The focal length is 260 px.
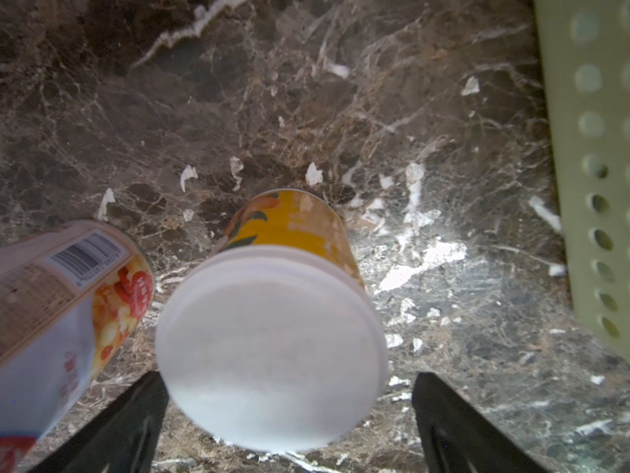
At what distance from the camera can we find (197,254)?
13.9 centimetres

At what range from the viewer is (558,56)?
102 millimetres

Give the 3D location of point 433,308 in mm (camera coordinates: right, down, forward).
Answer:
(65, 37, 155)

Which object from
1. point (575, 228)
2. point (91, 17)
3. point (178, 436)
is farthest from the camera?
point (178, 436)

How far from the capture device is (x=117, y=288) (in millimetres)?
115

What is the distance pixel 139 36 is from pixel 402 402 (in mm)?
237

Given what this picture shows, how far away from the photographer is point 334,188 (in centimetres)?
12.8

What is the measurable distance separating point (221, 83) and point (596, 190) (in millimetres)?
152

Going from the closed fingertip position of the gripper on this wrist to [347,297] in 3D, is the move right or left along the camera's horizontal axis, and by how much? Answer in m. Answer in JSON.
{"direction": "right", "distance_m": 0.017}

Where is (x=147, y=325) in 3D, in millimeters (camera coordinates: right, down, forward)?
(-106, 52, 157)

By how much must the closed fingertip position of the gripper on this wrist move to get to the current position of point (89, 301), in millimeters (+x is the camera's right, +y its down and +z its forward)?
(-84, -25, 6)

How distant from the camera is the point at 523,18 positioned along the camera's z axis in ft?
0.35

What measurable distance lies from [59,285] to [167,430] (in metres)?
0.16

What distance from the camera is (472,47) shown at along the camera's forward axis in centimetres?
10.9

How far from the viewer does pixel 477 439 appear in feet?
0.24

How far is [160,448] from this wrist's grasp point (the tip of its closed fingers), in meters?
0.20

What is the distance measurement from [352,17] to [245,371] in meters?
0.12

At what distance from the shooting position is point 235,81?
110mm

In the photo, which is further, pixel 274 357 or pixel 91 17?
pixel 91 17

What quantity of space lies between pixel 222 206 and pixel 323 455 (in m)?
0.20

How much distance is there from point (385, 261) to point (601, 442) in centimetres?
20.1

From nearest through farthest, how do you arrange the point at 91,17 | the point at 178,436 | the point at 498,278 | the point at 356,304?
1. the point at 356,304
2. the point at 91,17
3. the point at 498,278
4. the point at 178,436

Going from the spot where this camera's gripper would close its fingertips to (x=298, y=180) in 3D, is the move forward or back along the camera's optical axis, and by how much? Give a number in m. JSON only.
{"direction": "forward", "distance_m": 0.031}

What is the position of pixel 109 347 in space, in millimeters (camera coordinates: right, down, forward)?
(-91, 46, 109)

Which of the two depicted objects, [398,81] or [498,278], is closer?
[398,81]

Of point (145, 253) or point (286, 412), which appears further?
point (145, 253)

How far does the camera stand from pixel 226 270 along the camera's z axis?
6.1cm
